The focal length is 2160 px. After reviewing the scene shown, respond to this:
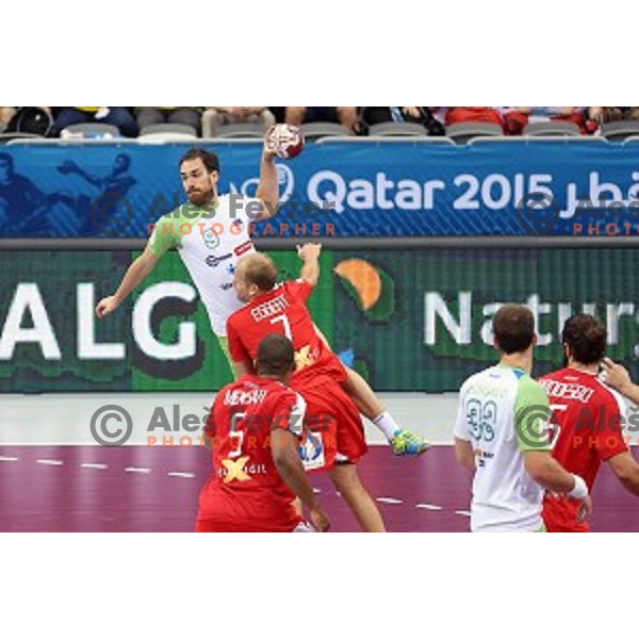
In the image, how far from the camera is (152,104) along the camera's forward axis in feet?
67.8

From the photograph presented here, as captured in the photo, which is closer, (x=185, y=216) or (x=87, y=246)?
(x=185, y=216)

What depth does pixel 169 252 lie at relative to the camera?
18672 mm

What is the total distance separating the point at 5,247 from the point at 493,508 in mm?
9238

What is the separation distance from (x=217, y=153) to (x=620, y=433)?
363 inches

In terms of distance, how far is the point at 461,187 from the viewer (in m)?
19.3

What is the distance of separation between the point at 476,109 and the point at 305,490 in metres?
11.7

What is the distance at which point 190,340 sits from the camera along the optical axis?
18641mm

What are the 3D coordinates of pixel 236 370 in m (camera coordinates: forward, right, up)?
(12.69, -0.49, -0.30)

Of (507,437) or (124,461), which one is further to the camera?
(124,461)

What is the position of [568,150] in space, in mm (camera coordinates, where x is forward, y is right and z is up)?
(19406, 2238, 1519)

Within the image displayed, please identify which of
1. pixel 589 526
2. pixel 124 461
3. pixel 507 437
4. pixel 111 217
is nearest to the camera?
pixel 507 437

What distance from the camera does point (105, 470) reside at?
51.9ft

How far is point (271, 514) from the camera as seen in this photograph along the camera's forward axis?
1082 centimetres

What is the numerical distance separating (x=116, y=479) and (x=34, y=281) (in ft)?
12.5

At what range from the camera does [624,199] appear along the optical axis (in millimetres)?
19375

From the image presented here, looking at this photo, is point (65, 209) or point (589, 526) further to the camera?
point (65, 209)

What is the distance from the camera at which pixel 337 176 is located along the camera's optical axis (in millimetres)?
19328

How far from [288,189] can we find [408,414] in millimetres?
2533

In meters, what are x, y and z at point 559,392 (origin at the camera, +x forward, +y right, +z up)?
(10.86, 1.21, -0.37)

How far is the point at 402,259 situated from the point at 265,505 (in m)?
8.16

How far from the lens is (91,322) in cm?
1869

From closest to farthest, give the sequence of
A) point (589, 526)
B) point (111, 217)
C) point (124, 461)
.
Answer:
1. point (589, 526)
2. point (124, 461)
3. point (111, 217)
